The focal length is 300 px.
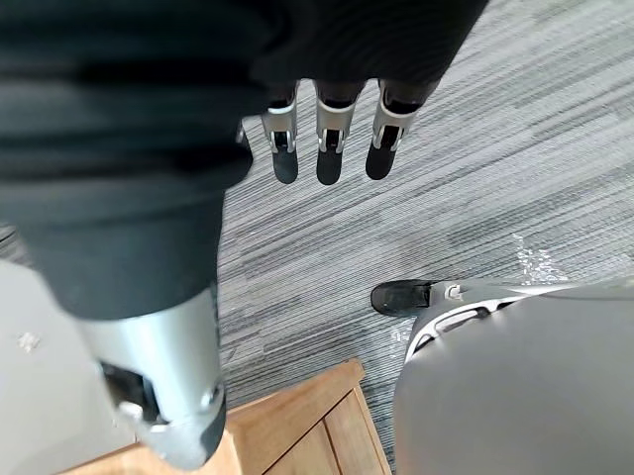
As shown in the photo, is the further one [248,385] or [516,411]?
[248,385]

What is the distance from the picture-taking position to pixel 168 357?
68 mm

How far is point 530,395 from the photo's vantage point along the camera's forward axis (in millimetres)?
121

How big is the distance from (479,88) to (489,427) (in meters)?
0.72

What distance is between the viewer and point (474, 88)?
637mm

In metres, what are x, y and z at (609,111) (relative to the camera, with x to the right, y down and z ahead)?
(0.560, -0.258, 0.544)

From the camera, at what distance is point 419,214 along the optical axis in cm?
61.7

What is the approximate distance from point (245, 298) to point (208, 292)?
67.1 centimetres

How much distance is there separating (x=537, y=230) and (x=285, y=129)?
58.3 centimetres

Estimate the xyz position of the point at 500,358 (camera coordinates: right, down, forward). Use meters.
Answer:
(0.094, 0.054, 0.146)

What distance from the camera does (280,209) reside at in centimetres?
73.5

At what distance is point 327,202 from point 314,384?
0.44 metres

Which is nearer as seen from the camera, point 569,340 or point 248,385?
point 569,340

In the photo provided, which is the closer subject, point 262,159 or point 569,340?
point 569,340

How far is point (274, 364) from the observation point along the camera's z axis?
25.87 inches

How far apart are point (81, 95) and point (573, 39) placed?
0.89 metres

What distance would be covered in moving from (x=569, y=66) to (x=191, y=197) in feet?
2.74

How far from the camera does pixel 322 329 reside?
63.8 centimetres

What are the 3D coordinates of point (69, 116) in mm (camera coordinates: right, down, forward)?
(-33, -18, 41)

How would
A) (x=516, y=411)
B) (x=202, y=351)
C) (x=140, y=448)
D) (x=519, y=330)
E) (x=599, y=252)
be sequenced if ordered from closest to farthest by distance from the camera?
1. (x=202, y=351)
2. (x=516, y=411)
3. (x=519, y=330)
4. (x=140, y=448)
5. (x=599, y=252)

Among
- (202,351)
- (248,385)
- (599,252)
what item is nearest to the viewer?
(202,351)

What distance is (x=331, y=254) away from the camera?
666 millimetres

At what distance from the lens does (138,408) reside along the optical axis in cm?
7.2
